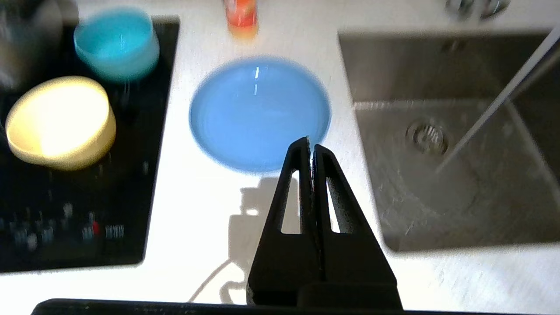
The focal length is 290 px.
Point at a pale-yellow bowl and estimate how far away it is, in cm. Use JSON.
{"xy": [58, 121], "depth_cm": 38.4}
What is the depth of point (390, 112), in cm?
69.0
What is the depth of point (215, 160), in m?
0.391
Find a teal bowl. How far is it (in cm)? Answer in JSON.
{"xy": [117, 43], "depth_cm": 46.5}
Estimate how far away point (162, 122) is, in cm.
41.2
